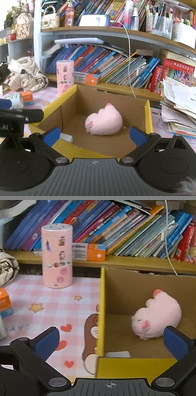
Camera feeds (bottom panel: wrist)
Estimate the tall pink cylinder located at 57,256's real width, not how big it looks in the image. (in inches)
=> 3.3 inches.
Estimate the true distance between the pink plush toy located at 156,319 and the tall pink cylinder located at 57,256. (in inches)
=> 11.2 inches.
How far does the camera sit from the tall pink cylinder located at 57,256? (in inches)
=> 17.6 inches.
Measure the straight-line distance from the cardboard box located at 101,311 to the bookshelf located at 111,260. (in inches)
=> 14.4 inches.
